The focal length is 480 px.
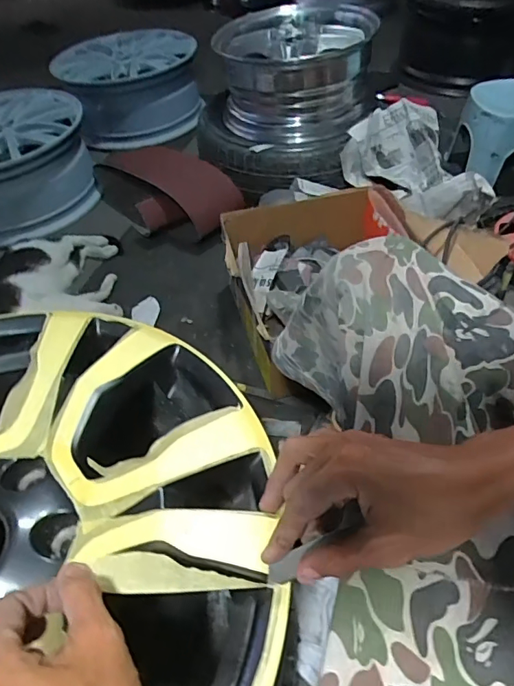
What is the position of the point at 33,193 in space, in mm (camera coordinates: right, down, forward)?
(-605, -404, 1309)

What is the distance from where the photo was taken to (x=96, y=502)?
0.387m

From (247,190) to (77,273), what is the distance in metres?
0.476

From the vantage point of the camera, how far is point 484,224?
3.764 feet

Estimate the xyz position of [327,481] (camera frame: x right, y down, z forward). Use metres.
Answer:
(0.044, 0.086, 0.300)

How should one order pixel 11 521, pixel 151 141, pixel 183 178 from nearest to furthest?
pixel 11 521 < pixel 183 178 < pixel 151 141

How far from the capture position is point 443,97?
1.719 metres

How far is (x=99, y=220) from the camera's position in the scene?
135.0 cm

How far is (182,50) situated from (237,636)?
5.592ft

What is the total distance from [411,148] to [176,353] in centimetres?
103.4

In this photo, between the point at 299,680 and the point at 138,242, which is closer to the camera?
the point at 299,680

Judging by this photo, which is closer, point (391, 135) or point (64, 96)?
point (391, 135)

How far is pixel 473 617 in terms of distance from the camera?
12.25 inches

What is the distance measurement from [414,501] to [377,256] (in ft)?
0.720

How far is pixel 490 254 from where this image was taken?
78.7 centimetres

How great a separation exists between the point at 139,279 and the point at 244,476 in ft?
2.719

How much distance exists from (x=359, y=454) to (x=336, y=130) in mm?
1116

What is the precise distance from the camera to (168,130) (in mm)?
1644

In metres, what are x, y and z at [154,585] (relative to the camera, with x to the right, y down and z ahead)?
(-0.067, 0.159, 0.316)

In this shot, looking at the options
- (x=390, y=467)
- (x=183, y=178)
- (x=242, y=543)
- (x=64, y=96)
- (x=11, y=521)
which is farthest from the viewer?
(x=64, y=96)

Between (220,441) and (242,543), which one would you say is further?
(220,441)

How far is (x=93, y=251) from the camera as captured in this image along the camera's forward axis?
1.202 meters

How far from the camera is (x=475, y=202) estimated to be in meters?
1.114
